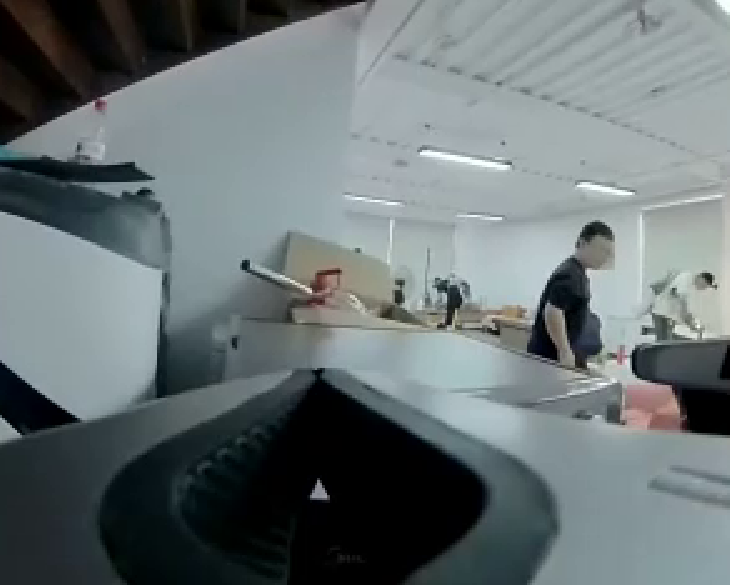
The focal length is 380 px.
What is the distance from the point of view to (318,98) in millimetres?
1856

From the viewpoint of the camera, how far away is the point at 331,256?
6.289 feet

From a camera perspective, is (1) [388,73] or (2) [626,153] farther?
(2) [626,153]

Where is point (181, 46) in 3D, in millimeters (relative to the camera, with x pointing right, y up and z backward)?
(-895, 1158, -1422)

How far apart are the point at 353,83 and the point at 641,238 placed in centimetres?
595.7

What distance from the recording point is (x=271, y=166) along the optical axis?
5.953ft

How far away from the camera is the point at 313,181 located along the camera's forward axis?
75.98 inches

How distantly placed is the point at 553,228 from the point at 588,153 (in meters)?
1.603

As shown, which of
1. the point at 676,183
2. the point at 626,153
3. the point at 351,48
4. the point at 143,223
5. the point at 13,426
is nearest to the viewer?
the point at 13,426

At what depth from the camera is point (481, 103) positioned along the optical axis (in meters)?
3.162

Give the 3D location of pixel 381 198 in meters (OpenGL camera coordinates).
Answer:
(0.220, 1.184, -4.718)

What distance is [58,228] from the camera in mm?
413

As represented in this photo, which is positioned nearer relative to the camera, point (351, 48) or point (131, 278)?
point (131, 278)

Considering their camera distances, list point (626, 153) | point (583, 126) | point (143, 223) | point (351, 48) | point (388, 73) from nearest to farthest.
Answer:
point (143, 223)
point (351, 48)
point (388, 73)
point (583, 126)
point (626, 153)

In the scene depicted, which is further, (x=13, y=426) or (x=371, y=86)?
(x=371, y=86)

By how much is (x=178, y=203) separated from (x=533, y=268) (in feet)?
17.741

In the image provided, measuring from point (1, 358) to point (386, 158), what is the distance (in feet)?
14.950

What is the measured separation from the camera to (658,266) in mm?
5510

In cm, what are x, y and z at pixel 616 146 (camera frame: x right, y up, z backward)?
(321.9, 164.6, -408.7)

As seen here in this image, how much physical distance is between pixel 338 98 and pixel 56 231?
72.24 inches

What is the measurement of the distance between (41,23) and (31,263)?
45.86 inches

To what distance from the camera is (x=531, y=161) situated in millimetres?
4809

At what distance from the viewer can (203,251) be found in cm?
175.5
